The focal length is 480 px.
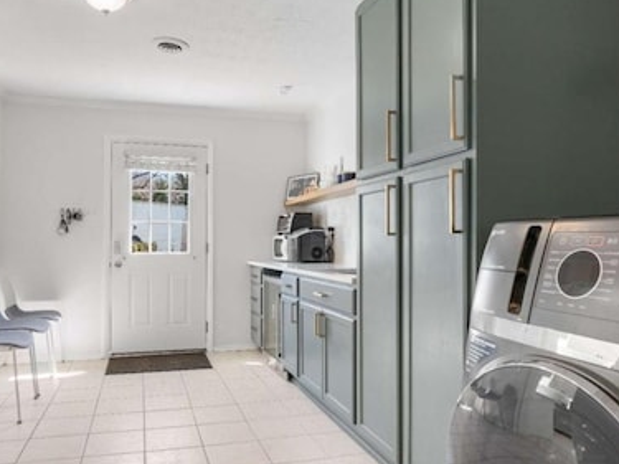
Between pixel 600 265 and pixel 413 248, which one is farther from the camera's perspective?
pixel 413 248

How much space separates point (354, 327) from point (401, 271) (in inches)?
22.8

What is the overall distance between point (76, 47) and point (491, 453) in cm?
321

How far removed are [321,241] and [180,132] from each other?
1.70 metres

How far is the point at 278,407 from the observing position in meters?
2.98

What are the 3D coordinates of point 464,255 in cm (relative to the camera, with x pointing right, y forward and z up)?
(50, 161, -8)

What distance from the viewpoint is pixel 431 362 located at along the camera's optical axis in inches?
71.0

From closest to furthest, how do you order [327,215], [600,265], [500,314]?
[600,265], [500,314], [327,215]

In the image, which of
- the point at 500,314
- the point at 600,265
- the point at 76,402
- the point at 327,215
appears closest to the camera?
the point at 600,265

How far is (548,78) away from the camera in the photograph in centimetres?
167

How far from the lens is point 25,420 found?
264cm

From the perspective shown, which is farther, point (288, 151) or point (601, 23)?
point (288, 151)

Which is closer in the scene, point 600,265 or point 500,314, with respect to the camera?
point 600,265

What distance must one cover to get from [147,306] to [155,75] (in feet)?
6.66

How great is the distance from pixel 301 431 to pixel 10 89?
11.6ft

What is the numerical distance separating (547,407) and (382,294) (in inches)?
47.6

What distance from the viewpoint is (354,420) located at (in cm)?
240

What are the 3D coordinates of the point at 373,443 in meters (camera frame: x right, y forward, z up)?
(0.29, 2.23, -0.98)

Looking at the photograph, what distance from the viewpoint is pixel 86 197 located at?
4.17 metres

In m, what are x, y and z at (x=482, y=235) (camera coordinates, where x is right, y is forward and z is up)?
(0.54, 1.57, -0.01)

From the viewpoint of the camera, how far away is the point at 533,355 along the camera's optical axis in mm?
1037

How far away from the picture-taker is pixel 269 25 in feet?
9.25

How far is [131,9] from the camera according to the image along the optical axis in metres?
2.59
